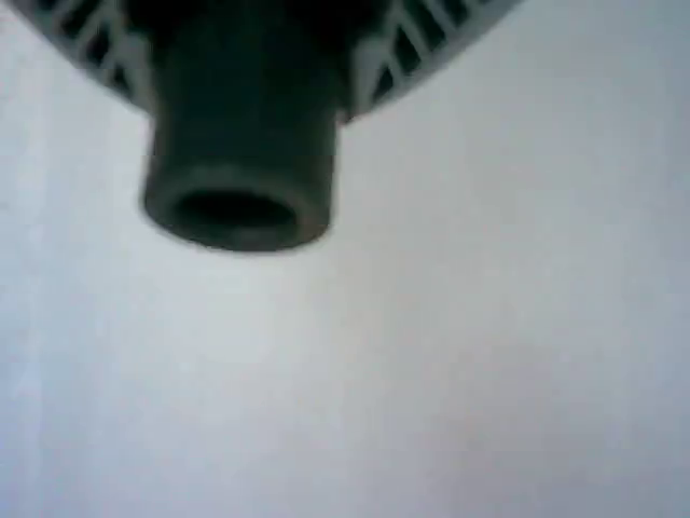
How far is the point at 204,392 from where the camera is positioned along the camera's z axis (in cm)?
23.7

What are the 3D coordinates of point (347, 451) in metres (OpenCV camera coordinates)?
(-0.004, 0.088, 0.224)

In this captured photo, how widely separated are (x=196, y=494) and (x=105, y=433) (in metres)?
0.055

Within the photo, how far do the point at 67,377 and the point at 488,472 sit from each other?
0.209 m

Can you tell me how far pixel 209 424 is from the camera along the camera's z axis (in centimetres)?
23.4

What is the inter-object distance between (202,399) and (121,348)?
5.0 cm

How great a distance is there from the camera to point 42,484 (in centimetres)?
23.6

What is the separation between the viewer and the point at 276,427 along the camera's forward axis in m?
0.230

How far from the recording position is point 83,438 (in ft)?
0.784

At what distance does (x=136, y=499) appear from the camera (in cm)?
23.0

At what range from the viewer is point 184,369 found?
240mm

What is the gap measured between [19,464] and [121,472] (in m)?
0.054

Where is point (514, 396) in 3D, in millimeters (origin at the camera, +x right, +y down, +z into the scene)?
(72, 62, 221)

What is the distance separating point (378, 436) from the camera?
0.734ft
